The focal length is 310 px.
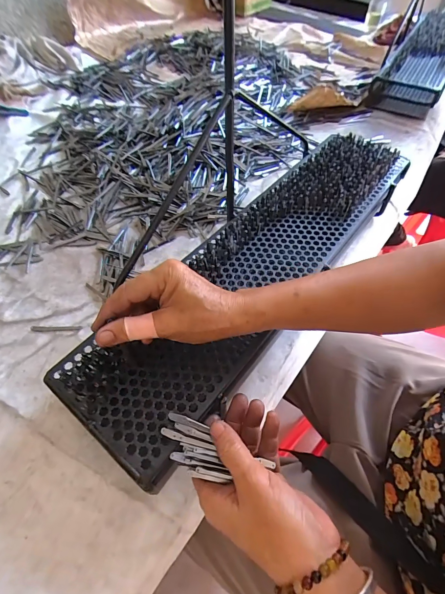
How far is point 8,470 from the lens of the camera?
1.026 ft

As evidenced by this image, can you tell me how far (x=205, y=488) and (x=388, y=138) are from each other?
77.6 centimetres

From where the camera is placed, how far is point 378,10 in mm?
1178

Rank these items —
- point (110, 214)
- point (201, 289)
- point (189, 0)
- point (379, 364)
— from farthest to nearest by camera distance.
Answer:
1. point (189, 0)
2. point (110, 214)
3. point (379, 364)
4. point (201, 289)

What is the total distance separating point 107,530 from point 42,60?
1.09m

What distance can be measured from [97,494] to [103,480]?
13 mm

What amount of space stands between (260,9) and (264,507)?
161.0 centimetres

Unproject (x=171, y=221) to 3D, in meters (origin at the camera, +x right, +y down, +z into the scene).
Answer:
(-0.086, -0.126, 0.523)

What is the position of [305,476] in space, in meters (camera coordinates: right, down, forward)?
(0.100, 0.215, 0.375)

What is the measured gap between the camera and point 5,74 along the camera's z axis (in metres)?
0.78

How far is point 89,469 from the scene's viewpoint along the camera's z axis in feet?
1.01

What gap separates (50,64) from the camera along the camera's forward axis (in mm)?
853

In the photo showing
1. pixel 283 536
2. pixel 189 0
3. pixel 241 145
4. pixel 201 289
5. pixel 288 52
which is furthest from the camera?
pixel 189 0

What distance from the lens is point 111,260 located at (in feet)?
1.57

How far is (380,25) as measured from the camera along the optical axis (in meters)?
1.16

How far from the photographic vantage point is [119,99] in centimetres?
80.2

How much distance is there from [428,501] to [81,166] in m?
0.71

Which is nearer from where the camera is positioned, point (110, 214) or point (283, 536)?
point (283, 536)

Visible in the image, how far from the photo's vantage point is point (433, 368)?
15.88 inches

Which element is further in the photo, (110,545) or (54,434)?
(54,434)

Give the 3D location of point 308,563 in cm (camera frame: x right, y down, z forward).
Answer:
(5.1, 15.7, 18.4)

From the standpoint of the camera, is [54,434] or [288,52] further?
[288,52]

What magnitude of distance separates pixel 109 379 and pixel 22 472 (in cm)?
13.4
